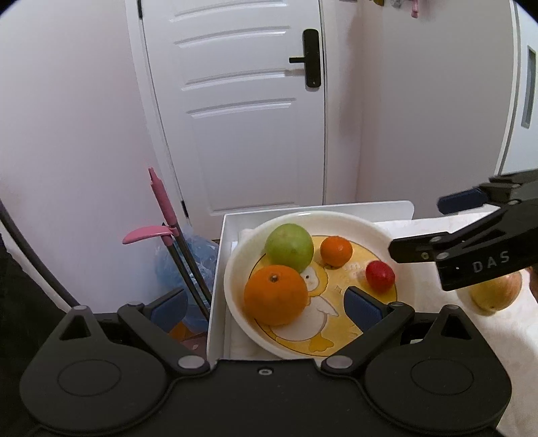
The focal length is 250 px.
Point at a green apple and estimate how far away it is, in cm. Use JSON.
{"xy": [289, 248], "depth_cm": 25.1}
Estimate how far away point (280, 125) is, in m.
1.068
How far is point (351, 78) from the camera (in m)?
0.918
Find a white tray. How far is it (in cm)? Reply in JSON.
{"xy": [215, 303], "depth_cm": 21.4}
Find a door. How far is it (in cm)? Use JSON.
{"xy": [252, 134], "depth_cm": 109.4}
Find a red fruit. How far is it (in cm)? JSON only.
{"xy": [380, 276], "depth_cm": 23.3}
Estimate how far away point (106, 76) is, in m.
0.631
